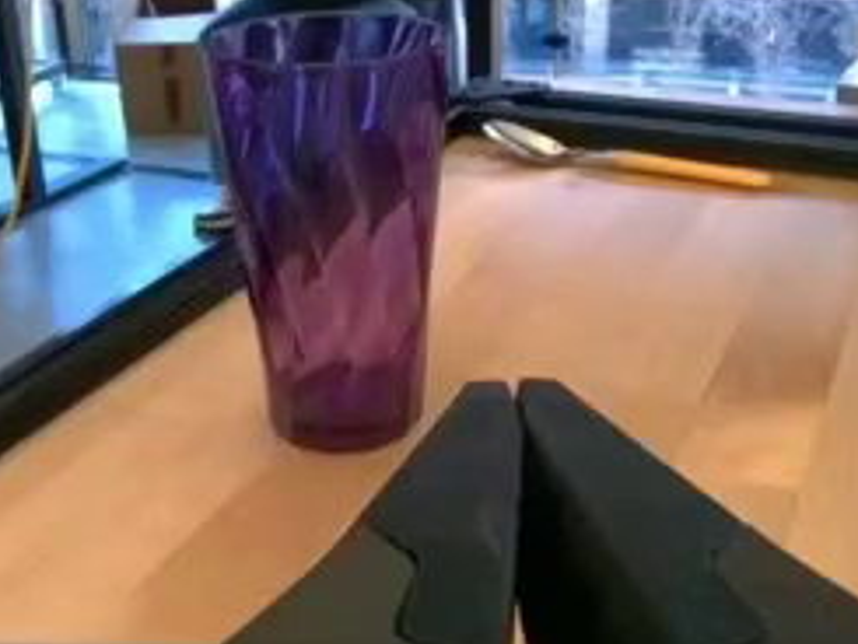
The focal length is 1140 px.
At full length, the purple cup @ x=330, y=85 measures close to 17.4 cm.
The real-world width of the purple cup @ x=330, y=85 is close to 7.4 cm.
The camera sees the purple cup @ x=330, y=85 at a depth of 38.4 cm.
